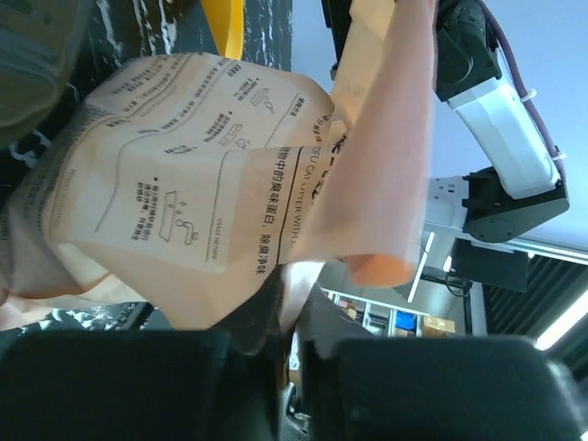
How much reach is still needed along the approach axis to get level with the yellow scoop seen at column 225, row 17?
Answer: 255 mm
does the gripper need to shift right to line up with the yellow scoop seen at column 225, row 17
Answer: no
